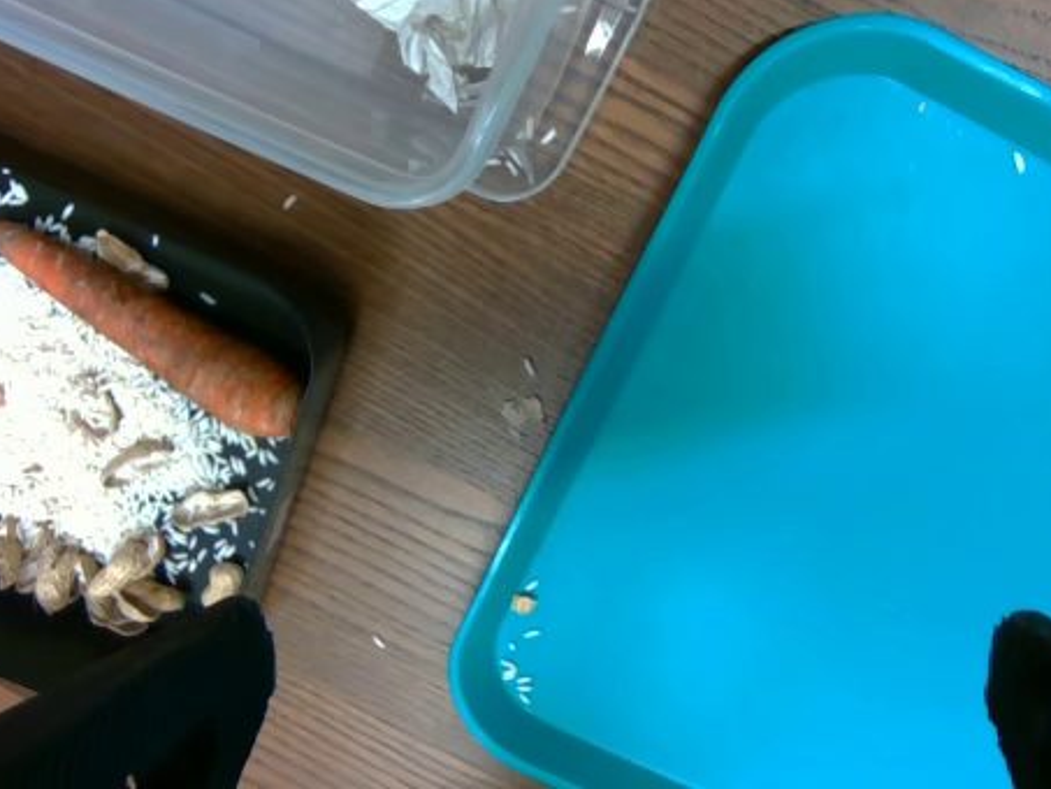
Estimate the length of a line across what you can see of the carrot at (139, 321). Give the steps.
Physical span ≈ 2.1 cm
Edges: (123, 347), (158, 295)
Span in the image = sqrt((158 - 123)^2 + (347 - 295)^2) = 63 px
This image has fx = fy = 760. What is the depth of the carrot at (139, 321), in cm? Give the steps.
Depth = focal length * physical span / span in the image = 760 * 2.1 / 63 = 25.3 cm
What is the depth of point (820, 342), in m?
0.259
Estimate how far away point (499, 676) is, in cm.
30.8
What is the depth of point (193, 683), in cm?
7.9
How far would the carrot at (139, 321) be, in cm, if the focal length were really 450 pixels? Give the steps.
Depth = focal length * physical span / span in the image = 450 * 2.1 / 63 = 15.0 cm
